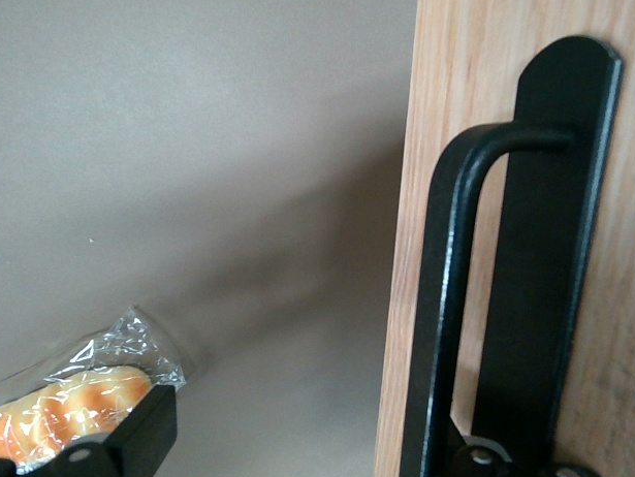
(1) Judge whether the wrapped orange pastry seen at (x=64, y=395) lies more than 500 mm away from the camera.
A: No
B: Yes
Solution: A
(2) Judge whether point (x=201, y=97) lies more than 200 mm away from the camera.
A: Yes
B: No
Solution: A
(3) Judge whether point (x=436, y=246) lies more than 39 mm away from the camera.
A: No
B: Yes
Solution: B
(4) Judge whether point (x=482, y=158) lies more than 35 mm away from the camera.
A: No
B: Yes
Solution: B
